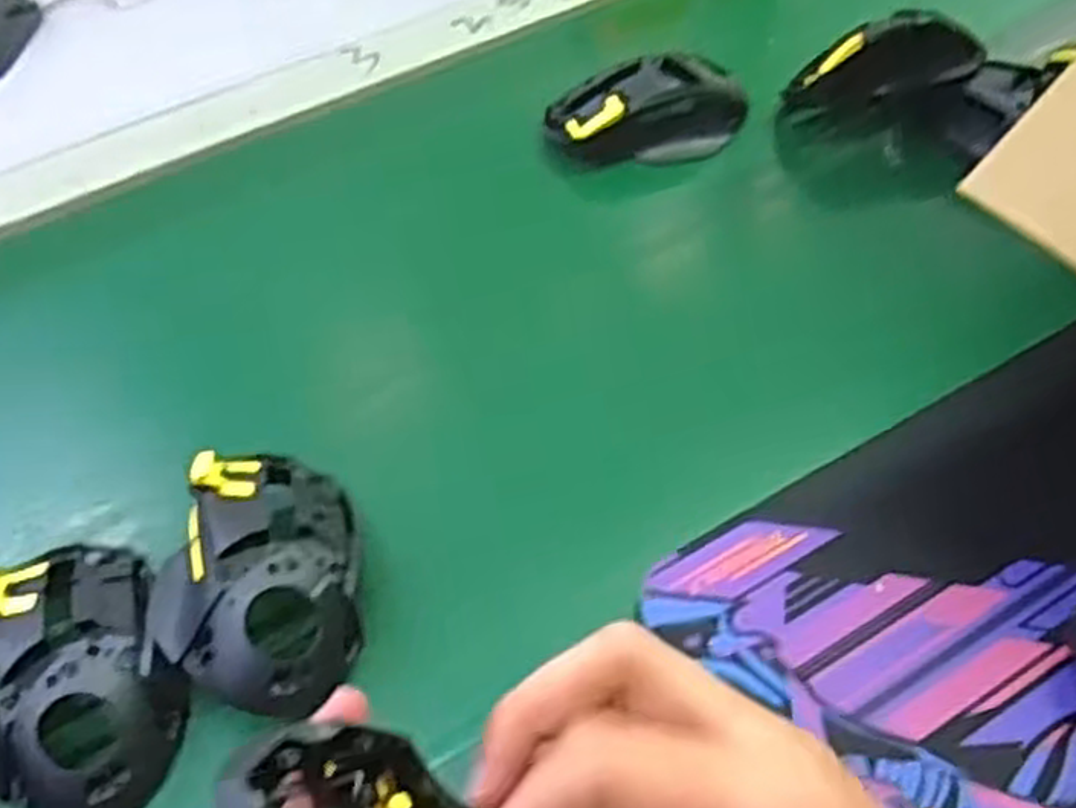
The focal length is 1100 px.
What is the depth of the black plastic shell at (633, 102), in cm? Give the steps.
Opposite edges: (543, 130), (745, 93)
Real span ≈ 11.3 cm
Span in pixels = √((745 - 543)² + (130 - 93)²) = 205 px
Depth = focal length · real span / span in pixels = 1100 · 11.3 / 205 = 60.6 cm
